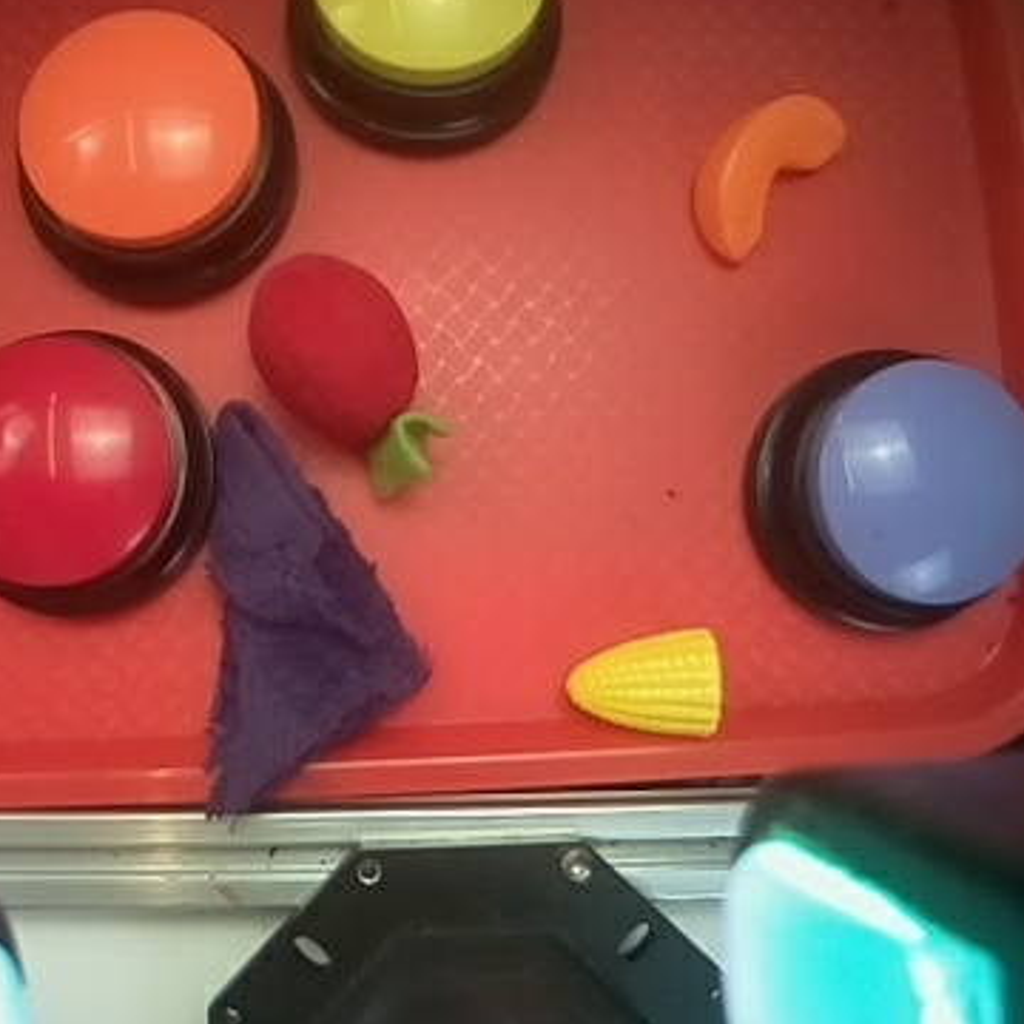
<question>in the image, relative to the red tray at [607, 362], is the orange button left or right?
(1) right
(2) left</question>
<answer>(2) left</answer>
<question>Which direction on screen, down or up, brings the orange button to the red tray at [607, 362]?
(1) down
(2) up</question>
<answer>(1) down</answer>
<question>I need to know whether the orange button is narrow enough for fingers that open to 4 inches. Is it?
(1) Yes
(2) No</question>
<answer>(1) Yes</answer>
